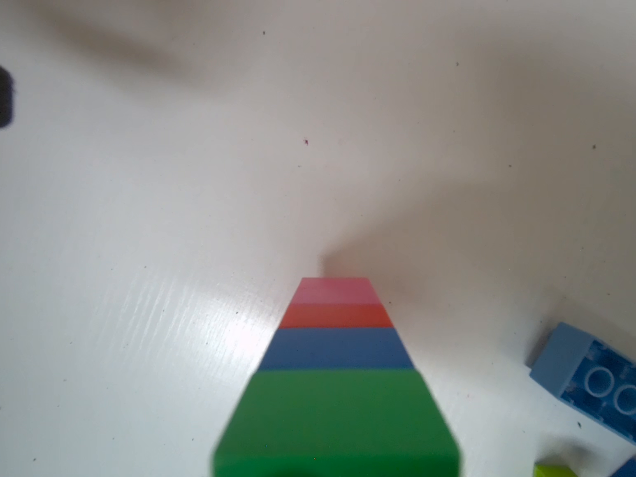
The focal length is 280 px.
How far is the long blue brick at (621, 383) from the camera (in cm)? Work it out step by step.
Real span ≈ 3.0 cm
Edge pixels: (599, 422), (635, 362)
Span in the image = √((635 - 599)² + (422 - 362)²) = 70 px
Distance = focal length · real span / span in the image = 280 · 3.0 / 70 = 12.0 cm
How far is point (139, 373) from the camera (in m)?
0.141
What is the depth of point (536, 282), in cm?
14.5
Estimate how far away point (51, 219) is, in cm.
13.7
